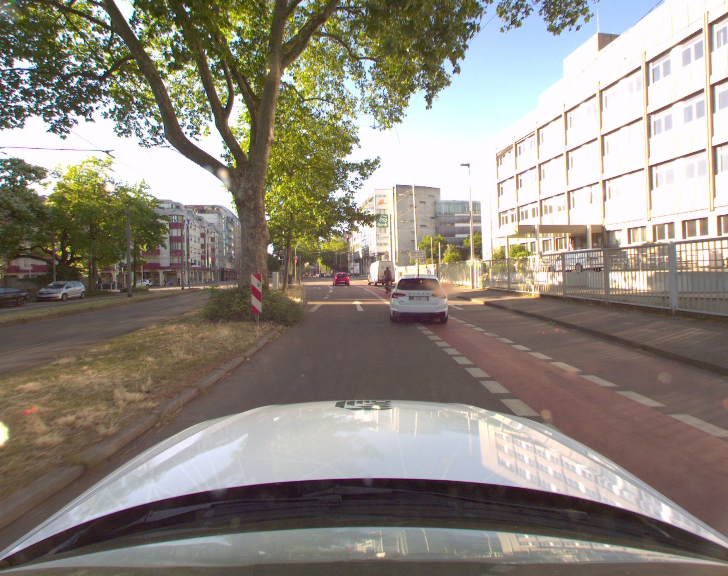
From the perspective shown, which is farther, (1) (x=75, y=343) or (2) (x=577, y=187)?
(2) (x=577, y=187)

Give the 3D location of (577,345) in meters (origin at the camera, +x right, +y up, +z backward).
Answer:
(4.39, -1.16, -7.20)

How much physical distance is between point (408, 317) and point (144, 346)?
6.33 metres

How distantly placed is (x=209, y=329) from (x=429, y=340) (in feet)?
16.9

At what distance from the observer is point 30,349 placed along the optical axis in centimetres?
778

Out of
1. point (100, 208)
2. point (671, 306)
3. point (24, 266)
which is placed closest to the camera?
point (671, 306)

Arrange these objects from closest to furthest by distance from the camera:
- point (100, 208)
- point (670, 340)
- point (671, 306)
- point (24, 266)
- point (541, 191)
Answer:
point (670, 340) → point (671, 306) → point (100, 208) → point (541, 191) → point (24, 266)

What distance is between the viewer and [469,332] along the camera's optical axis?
8481 millimetres

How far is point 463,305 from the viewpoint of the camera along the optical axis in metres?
15.2

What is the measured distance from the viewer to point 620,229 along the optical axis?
113 ft

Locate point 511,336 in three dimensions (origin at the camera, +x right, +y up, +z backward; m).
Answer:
(3.47, -1.11, -8.19)

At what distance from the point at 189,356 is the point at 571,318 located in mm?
9978

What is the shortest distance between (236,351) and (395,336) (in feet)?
11.9

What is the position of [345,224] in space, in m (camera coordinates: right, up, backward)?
(-1.30, 4.33, -23.17)

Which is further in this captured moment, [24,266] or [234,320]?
[24,266]

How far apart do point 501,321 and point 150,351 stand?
29.9ft

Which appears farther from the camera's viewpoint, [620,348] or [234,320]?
[234,320]

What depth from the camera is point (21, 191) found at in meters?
26.9

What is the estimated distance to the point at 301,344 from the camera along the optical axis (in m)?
7.25

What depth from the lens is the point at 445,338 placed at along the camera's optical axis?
312 inches

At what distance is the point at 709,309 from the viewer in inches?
350

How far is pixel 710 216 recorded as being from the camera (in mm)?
26580

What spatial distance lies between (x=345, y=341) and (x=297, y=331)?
1794mm
